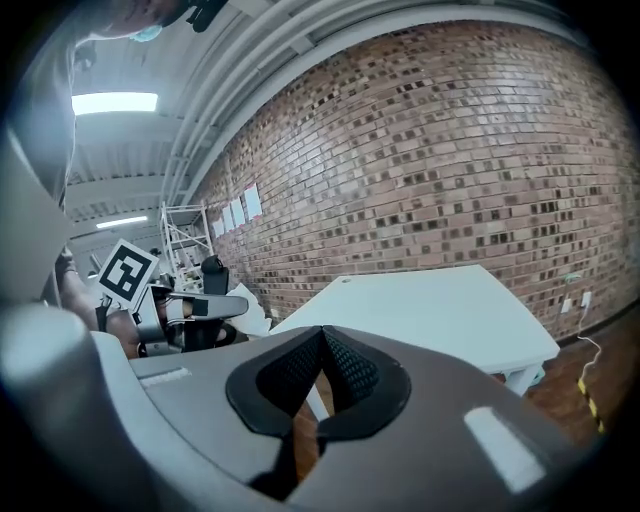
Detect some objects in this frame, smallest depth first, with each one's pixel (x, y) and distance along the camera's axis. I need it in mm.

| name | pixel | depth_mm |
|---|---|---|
| white plastic bag | [253, 323] | 194 |
| white paper sheet | [252, 199] | 1293 |
| white paper sheet | [237, 208] | 1454 |
| white paper sheet | [227, 214] | 1588 |
| white paper sheet | [218, 226] | 1776 |

